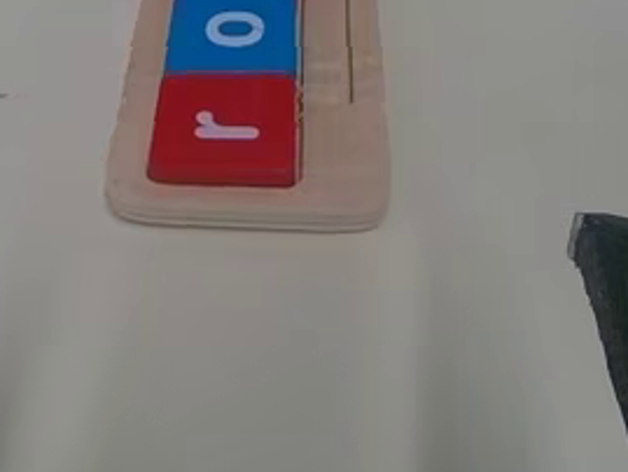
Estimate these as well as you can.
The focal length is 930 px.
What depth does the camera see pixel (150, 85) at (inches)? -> 10 inches.
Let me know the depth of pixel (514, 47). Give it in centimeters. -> 27 centimeters.
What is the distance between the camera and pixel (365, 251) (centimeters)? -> 22 centimeters.
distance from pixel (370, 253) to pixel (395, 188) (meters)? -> 0.02 meters.
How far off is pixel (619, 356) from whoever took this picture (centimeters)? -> 10 centimeters.
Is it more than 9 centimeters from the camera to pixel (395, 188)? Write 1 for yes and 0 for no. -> 1
